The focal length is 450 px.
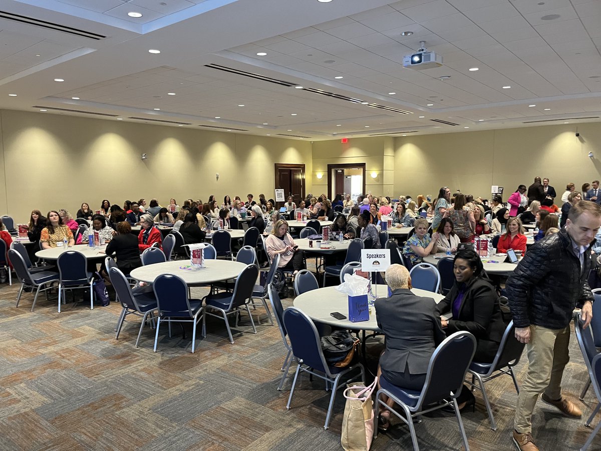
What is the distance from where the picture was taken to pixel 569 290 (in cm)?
296

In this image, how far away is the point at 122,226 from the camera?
22.6 feet

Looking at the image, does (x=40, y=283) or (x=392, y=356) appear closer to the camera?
(x=392, y=356)

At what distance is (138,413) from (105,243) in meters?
4.76

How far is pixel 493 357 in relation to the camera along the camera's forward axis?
344cm

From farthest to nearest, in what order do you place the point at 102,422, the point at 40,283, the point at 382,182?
the point at 382,182, the point at 40,283, the point at 102,422

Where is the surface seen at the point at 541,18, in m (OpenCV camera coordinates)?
(2.92, -2.51, 5.47)

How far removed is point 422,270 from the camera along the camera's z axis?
196 inches

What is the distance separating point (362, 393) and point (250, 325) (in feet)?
9.78

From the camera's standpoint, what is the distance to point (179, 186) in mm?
16906

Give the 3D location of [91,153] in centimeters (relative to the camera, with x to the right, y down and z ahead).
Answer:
(-662, -228, 1431)

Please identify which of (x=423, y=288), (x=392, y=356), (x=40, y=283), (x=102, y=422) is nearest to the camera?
(x=392, y=356)

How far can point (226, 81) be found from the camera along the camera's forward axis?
8836 millimetres

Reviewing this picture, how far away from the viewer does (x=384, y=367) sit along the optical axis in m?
3.16

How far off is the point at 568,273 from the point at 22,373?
5.03 meters

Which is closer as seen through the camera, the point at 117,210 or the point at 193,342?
the point at 193,342

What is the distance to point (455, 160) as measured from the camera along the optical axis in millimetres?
19562

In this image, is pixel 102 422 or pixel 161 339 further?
pixel 161 339

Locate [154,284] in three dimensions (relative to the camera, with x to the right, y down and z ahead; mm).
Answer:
(-1582, 638, 4898)

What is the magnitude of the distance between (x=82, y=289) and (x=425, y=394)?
22.3ft

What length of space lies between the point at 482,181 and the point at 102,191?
14.6 m

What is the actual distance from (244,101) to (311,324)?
9056mm

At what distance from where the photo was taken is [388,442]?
3.36 m
